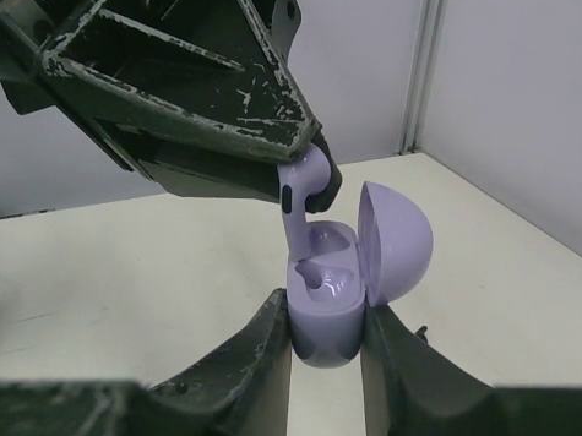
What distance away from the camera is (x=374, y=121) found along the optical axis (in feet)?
2.96

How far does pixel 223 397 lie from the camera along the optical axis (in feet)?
0.23

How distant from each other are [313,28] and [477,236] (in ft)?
1.35

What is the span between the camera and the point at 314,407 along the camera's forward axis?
1.312ft

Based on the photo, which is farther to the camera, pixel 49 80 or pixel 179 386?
pixel 49 80

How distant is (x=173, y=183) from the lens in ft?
0.58

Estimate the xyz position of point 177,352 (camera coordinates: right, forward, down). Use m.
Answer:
(-0.106, 0.451, 0.126)

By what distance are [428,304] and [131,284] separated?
32.7 centimetres

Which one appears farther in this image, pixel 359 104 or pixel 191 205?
pixel 359 104

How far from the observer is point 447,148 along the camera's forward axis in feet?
2.79

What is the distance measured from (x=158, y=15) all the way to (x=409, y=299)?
43.1 centimetres

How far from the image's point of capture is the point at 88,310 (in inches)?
19.54

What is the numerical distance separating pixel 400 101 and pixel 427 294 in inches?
19.03

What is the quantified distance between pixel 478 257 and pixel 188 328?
36.9 centimetres

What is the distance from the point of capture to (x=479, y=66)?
0.75 metres

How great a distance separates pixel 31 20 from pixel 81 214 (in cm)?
54.6

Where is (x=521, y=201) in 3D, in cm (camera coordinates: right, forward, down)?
(35.8, 71.5, -2.6)

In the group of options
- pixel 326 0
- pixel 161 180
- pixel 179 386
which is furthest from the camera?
pixel 326 0

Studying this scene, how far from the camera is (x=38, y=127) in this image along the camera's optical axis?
68.4 centimetres

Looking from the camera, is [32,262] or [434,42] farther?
[434,42]

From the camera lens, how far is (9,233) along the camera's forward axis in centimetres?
61.1

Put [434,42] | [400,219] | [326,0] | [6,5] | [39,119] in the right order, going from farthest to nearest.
[434,42] → [326,0] → [39,119] → [6,5] → [400,219]

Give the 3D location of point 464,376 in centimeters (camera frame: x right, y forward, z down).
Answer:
(3.0, 7.9, 2.8)
